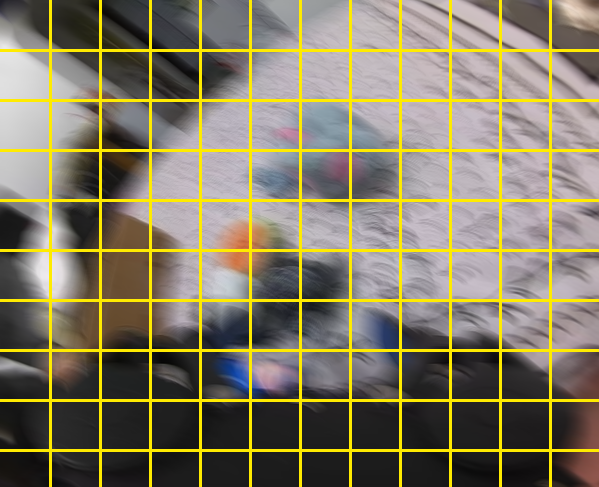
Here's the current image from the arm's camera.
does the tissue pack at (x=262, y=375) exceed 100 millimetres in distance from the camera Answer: Yes
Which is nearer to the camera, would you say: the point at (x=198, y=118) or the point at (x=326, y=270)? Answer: The point at (x=326, y=270), I think.
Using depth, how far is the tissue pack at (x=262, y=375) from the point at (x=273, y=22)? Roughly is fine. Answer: 1852 millimetres
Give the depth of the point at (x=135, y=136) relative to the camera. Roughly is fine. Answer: I'd say 1538 millimetres.
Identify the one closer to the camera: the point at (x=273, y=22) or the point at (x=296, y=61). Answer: It looks like the point at (x=296, y=61) is nearer.
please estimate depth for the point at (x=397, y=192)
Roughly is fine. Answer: 206 millimetres.
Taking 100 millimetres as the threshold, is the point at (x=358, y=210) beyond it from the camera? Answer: Yes
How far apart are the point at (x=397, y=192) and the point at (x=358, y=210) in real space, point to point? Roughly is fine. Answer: Roughly 34 millimetres in a straight line.
